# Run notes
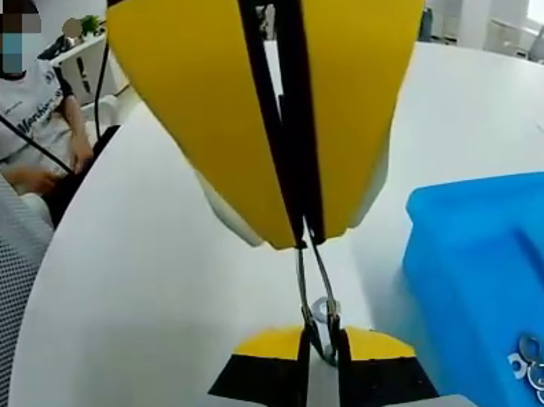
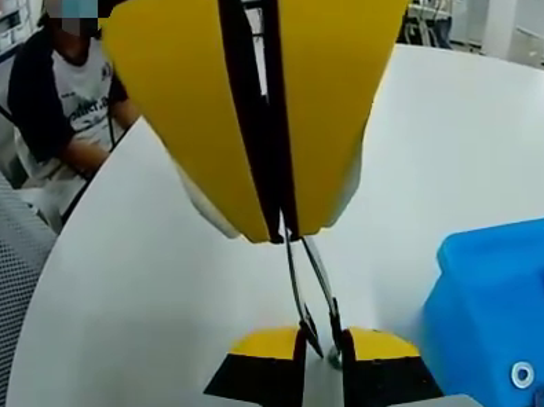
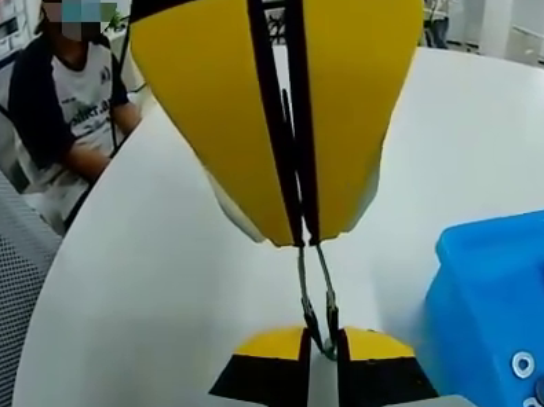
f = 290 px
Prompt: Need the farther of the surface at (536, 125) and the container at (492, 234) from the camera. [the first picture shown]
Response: the surface at (536, 125)

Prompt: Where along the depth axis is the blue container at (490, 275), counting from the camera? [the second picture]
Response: 124 millimetres

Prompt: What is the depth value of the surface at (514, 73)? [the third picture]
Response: 439 millimetres

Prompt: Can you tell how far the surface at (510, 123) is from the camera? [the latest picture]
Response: 274 millimetres

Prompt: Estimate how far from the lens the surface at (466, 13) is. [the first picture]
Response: 2685 millimetres

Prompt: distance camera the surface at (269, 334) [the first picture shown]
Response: 96 millimetres

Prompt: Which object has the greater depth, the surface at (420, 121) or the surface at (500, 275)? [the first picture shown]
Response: the surface at (420, 121)

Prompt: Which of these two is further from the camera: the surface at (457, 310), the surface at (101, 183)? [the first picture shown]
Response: the surface at (101, 183)

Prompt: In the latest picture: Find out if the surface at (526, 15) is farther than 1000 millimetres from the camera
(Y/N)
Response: Y

